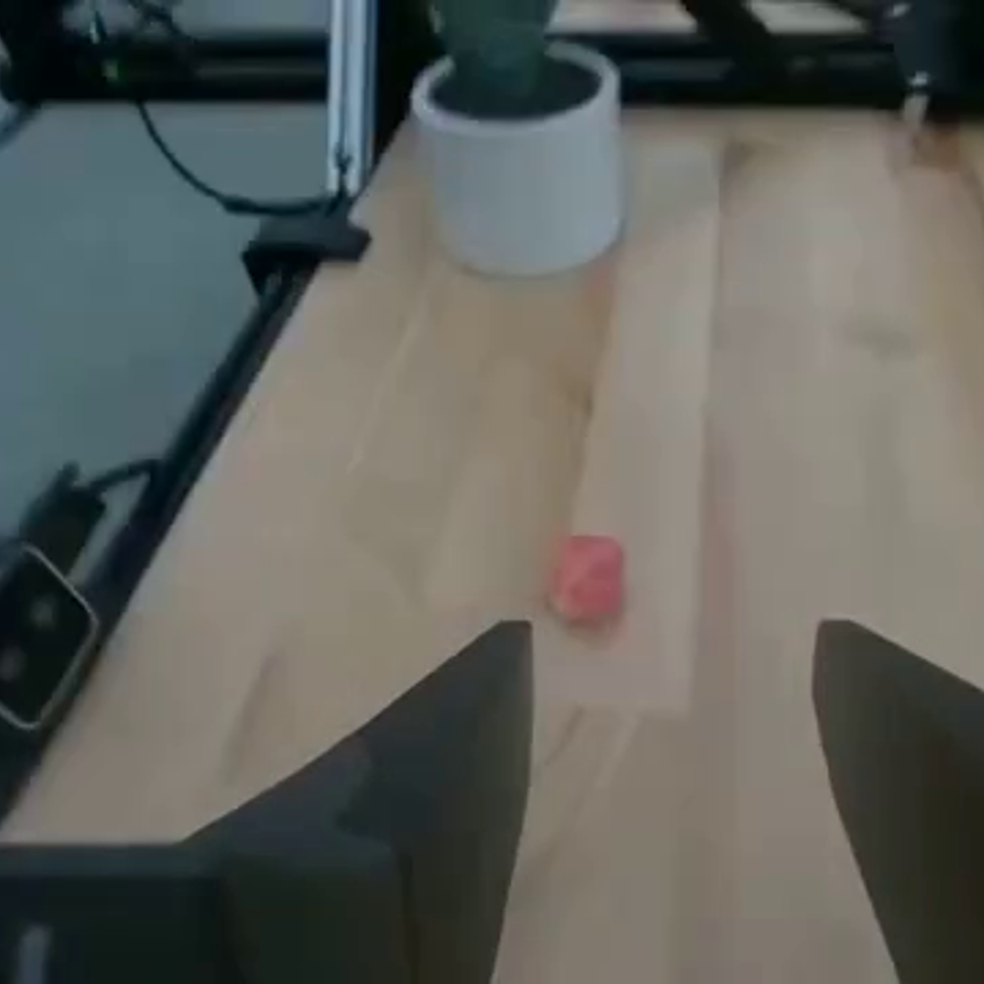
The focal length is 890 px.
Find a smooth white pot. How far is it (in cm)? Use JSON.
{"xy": [520, 173], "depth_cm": 38.2}
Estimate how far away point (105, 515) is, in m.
0.33
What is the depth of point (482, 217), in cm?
40.3
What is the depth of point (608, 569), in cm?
28.3
